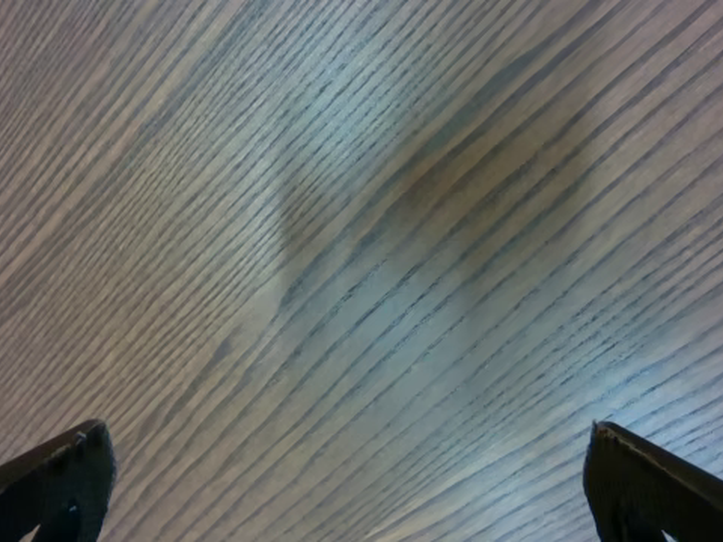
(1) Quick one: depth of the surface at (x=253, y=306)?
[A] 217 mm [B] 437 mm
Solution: [A] 217 mm
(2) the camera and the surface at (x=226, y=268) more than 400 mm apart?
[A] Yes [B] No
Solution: [B] No
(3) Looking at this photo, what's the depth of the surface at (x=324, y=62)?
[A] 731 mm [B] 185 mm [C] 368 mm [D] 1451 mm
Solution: [B] 185 mm
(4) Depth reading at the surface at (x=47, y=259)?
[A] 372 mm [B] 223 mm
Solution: [B] 223 mm
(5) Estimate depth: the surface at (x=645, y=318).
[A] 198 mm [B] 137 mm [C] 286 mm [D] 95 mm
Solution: [A] 198 mm
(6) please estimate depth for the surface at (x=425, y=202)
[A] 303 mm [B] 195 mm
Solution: [B] 195 mm
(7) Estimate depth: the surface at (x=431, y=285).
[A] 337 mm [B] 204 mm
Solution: [B] 204 mm
